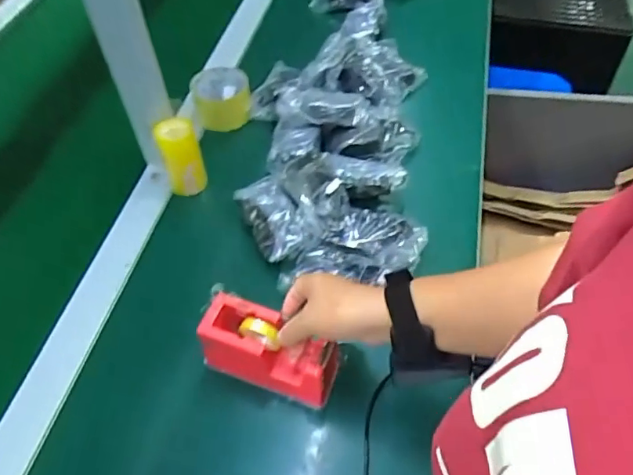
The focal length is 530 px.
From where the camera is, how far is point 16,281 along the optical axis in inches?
46.75

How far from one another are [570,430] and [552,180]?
3.206 ft

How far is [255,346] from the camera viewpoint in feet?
1.599

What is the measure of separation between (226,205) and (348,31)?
365 millimetres

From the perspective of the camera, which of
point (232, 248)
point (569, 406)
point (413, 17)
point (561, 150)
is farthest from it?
point (413, 17)

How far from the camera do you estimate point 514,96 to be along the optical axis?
3.138 ft

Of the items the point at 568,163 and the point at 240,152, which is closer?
the point at 240,152

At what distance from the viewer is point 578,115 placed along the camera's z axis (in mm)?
957

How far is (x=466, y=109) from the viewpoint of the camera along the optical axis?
1502mm

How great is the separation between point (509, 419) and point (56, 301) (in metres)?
1.196

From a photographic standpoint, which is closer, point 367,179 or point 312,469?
point 312,469

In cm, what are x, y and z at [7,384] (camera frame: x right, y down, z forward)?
(-70.5, 33.5, 120.4)

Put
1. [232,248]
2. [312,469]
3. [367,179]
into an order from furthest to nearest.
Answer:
[232,248]
[367,179]
[312,469]

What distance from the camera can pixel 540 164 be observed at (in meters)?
1.046

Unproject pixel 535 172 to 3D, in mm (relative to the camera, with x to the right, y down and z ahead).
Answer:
(440, -130, 1062)

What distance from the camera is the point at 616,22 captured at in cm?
163.3

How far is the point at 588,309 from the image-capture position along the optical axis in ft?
0.707

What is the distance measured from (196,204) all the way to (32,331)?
70.8 centimetres

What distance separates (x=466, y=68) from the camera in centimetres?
135.7

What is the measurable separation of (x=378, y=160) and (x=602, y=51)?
116.4cm

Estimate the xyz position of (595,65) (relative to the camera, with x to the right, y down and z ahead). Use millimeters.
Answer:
(808, -499, 1532)

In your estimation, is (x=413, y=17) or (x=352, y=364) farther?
(x=413, y=17)

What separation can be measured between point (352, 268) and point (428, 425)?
18.3 centimetres
